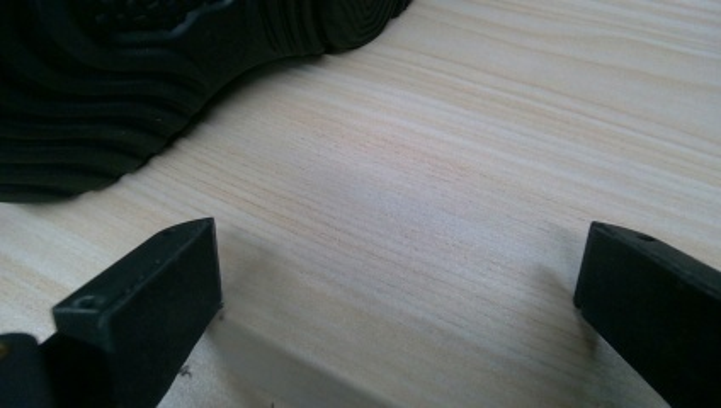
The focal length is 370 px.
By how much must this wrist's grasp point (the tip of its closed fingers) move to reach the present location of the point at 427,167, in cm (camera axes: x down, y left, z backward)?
(-1.8, -1.2, -0.4)

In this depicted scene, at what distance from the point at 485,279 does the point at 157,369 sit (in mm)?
79

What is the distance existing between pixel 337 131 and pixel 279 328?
2.52 inches

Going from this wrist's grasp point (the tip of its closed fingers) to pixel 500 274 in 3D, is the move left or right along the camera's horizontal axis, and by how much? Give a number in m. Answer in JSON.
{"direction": "right", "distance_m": 0.030}

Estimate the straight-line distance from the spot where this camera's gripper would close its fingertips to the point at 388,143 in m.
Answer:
0.027

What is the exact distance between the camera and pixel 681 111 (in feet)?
0.407

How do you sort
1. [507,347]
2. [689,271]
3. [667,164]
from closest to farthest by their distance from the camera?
[689,271], [507,347], [667,164]

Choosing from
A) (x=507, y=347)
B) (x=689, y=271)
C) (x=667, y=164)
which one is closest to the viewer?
(x=689, y=271)

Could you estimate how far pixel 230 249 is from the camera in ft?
0.347

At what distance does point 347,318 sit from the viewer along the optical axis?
3.81 inches

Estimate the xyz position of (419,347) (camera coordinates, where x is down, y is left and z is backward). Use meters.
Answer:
(0.037, -0.015, -0.094)

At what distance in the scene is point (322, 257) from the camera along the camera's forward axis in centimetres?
10.4

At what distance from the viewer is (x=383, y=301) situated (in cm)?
9.9

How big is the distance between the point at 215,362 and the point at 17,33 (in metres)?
0.082

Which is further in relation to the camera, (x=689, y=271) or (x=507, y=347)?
(x=507, y=347)

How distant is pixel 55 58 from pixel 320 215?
71 mm

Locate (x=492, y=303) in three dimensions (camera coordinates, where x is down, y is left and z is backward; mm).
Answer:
(27, -35, -98)

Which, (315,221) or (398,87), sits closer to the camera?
(315,221)

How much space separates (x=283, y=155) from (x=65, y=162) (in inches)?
2.29

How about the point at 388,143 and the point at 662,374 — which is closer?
the point at 662,374

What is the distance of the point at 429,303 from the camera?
0.098m

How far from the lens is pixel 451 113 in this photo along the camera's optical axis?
126 millimetres

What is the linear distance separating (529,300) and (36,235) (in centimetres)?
14.2

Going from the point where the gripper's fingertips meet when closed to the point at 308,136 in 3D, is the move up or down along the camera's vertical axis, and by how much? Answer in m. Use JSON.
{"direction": "up", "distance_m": 0.029}

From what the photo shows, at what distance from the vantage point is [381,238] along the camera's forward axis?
0.349 ft

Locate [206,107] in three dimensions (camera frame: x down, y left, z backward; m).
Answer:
(-0.033, 0.053, -0.128)

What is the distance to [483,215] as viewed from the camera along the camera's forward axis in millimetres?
109
